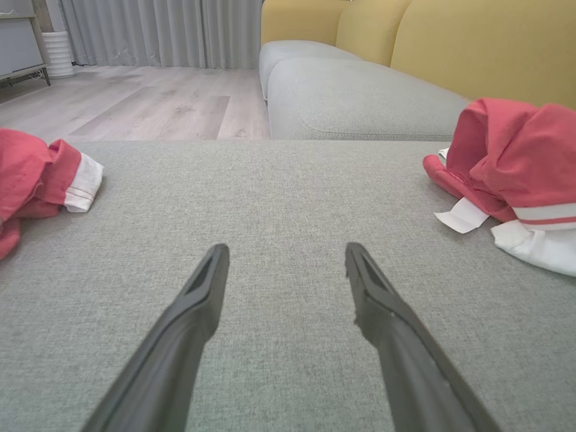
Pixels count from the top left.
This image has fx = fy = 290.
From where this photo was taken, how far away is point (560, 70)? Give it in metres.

0.646 m

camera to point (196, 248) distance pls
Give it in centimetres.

20.2 cm

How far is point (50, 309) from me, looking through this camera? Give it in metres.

0.159 m

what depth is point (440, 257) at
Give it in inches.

8.0 in

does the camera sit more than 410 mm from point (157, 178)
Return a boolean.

False

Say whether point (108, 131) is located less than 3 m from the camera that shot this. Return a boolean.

True

